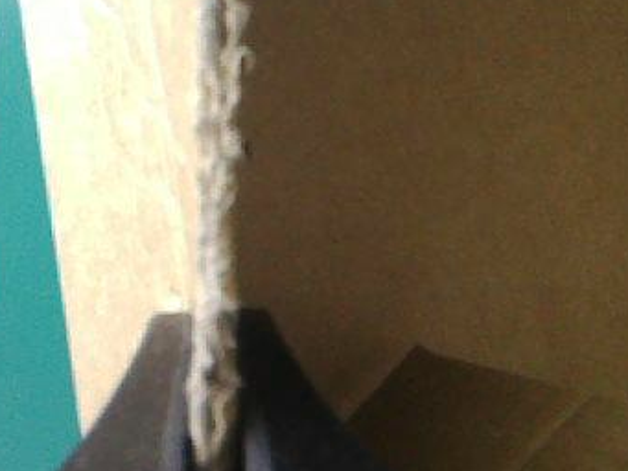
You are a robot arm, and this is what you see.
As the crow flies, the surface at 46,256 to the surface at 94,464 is 50cm.
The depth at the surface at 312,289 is 17cm.
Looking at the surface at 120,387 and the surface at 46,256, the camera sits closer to the surface at 120,387.
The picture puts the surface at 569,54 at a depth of 22cm.
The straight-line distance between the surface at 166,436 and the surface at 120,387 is 1cm.
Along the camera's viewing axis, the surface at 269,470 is 8cm out.
